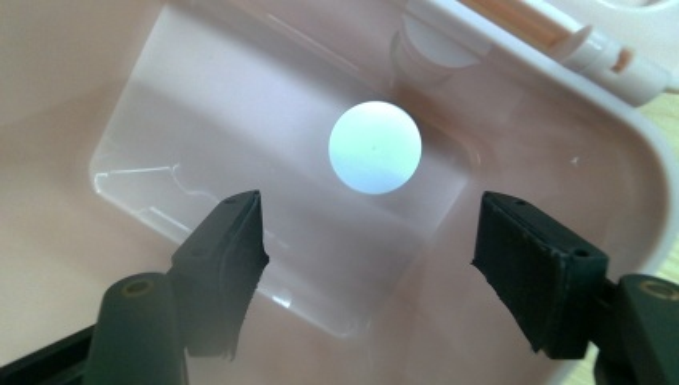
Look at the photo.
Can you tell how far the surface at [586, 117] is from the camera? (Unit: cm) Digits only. 8.4
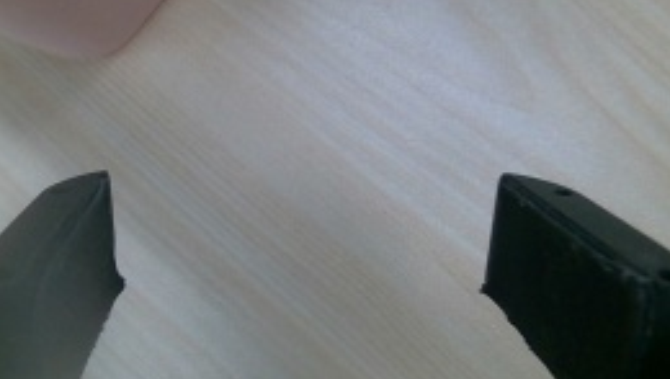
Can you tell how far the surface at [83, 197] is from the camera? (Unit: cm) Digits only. 8.4
